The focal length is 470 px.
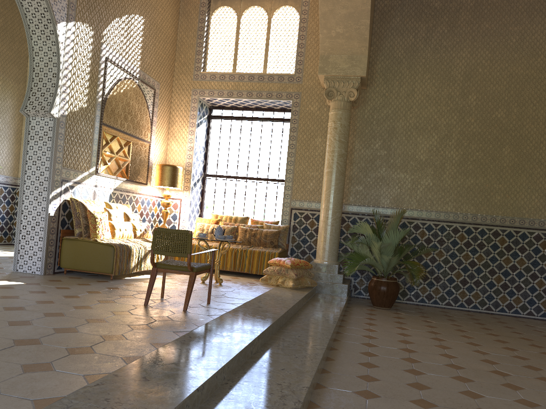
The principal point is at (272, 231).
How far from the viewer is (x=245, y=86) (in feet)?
44.8

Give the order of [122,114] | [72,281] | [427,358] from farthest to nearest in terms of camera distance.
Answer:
1. [122,114]
2. [72,281]
3. [427,358]

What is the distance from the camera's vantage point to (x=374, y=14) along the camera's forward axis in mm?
12888

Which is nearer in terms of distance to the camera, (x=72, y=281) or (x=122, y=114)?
(x=72, y=281)

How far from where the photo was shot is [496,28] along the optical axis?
12231mm

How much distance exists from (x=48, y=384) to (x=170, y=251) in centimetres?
363

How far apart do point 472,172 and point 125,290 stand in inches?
359

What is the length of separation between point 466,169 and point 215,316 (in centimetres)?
853

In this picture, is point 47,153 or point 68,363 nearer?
point 68,363

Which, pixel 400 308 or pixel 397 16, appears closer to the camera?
pixel 400 308

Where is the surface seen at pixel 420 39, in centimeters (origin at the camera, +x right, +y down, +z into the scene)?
(394, -511, 1262)

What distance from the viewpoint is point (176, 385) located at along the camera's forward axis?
3.92 meters

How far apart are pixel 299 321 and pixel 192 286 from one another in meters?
1.98

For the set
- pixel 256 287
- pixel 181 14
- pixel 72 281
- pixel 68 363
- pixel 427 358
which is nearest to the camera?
pixel 68 363

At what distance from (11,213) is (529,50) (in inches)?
620

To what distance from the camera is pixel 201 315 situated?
6.87m

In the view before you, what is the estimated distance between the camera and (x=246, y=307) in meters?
7.88

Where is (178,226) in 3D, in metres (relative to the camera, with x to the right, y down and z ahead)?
(-2.80, -0.14, 14.03)

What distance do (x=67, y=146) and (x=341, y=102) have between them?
21.8ft

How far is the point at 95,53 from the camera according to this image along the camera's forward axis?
10293 mm

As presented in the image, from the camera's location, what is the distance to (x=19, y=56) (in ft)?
48.6

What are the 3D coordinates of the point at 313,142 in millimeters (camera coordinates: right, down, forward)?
(1141, -2475, 13206)

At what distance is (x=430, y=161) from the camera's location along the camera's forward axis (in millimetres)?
12544
